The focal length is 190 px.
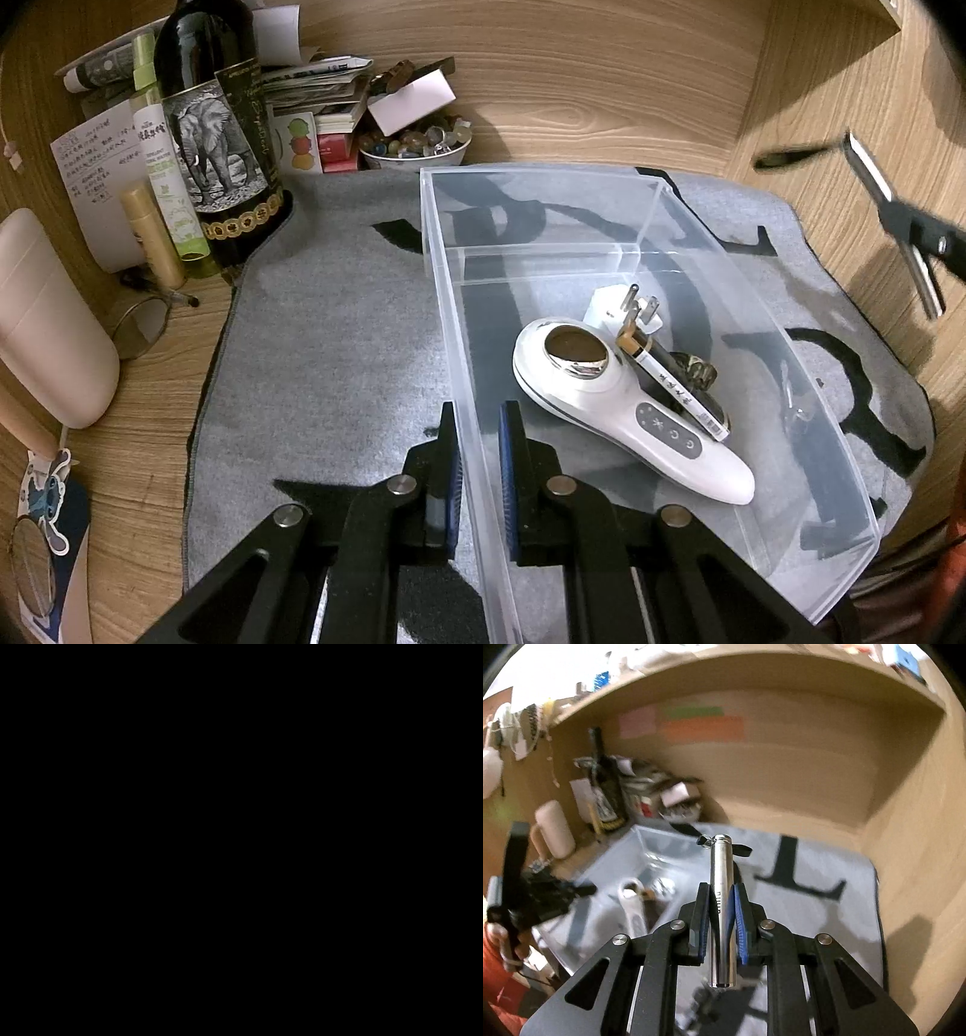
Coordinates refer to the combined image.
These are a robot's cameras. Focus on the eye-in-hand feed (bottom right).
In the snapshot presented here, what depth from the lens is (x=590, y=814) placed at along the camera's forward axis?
1.401 feet

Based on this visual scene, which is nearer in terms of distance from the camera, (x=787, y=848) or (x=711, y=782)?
(x=787, y=848)

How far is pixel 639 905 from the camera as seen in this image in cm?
23.7

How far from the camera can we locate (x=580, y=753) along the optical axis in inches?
15.62

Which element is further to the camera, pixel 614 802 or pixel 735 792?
pixel 735 792

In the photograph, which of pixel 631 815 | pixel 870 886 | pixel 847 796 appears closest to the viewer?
pixel 870 886

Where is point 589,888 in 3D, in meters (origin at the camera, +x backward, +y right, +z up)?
(-0.218, -0.188, -0.065)

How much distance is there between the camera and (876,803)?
293 millimetres

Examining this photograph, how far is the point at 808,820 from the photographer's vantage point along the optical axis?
1.362 feet

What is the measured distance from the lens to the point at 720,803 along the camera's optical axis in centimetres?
48.1

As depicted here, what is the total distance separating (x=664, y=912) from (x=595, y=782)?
0.321 metres

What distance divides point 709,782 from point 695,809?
81mm

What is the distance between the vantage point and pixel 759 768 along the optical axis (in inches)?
15.44

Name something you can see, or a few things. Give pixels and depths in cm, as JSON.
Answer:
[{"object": "bin", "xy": [640, 843], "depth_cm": 33.8}, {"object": "silver metal cylinder", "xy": [722, 903], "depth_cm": 10.8}]

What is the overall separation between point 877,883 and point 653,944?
371 mm

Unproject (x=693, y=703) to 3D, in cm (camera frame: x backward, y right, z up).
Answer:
(-34.5, -6.2, 33.3)

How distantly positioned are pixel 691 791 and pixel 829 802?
0.330 meters

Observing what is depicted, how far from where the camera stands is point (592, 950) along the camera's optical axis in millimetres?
197
